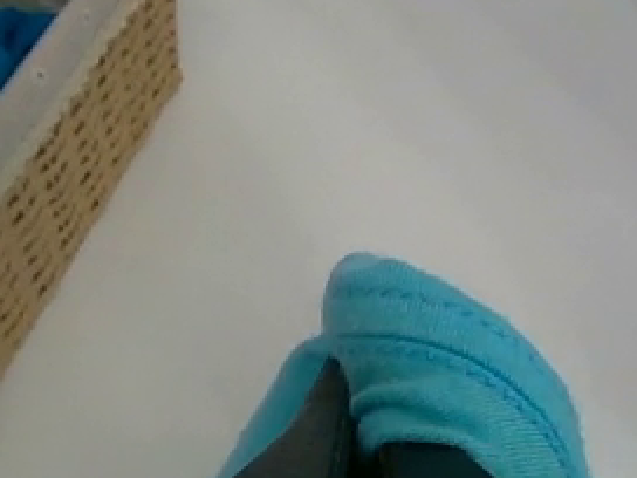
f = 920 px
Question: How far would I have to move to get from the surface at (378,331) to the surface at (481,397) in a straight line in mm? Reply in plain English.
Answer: I get 16 mm.

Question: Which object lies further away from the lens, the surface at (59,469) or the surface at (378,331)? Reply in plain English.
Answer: I'd go with the surface at (59,469).

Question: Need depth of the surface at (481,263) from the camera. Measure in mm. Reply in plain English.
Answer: Roughly 637 mm.

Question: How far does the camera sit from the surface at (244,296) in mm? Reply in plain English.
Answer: 601 mm, roughly.

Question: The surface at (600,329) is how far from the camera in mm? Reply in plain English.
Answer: The camera is 616 mm from the surface at (600,329).

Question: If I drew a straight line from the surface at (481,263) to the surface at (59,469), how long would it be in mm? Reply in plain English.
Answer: Looks like 306 mm.

